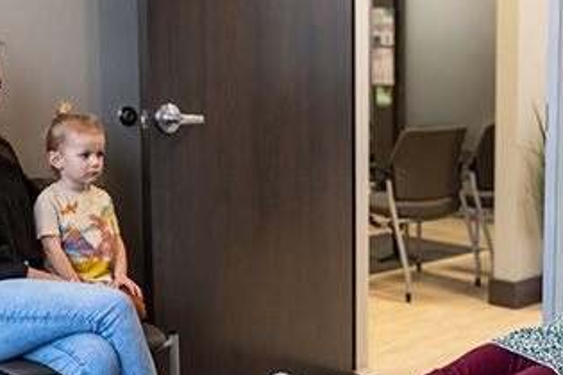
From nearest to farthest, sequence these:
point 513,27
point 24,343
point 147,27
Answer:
point 24,343
point 147,27
point 513,27

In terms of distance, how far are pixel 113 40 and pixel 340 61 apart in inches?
32.4

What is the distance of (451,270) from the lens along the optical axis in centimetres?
544

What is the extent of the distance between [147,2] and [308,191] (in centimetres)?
91

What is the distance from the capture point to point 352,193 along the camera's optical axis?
11.7 feet

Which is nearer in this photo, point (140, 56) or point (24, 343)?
point (24, 343)

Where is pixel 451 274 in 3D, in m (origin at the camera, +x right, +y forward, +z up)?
(0.94, 5.35, -0.48)

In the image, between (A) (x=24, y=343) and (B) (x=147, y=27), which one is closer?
(A) (x=24, y=343)

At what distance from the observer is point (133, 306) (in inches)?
96.3

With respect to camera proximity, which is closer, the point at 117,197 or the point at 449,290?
the point at 117,197

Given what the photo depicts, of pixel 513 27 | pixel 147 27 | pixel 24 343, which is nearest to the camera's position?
pixel 24 343

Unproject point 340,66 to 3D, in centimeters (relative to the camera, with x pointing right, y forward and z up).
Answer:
(21, 347, 43)

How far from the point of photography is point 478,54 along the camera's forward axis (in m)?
7.27

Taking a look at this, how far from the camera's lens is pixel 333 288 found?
3518 mm

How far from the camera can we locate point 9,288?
2398mm

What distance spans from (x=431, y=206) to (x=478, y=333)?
93 cm

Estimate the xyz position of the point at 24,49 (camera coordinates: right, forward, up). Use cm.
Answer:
(-74, 289, 40)

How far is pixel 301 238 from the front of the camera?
11.1 feet

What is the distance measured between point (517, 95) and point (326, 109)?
1.41 meters

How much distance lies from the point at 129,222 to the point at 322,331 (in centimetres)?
83

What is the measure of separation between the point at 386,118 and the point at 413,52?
1.91ft

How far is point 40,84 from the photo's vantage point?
294 cm

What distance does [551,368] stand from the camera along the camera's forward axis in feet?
6.00
